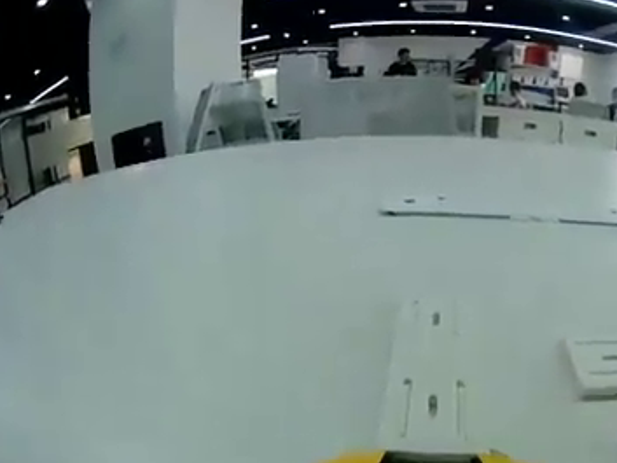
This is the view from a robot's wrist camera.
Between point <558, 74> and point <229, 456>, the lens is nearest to point <229, 456>.
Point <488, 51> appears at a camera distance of 4776 millimeters.
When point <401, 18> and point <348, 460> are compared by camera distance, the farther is point <401, 18>.
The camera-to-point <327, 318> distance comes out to 200 millimeters.
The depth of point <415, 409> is 129 millimeters.
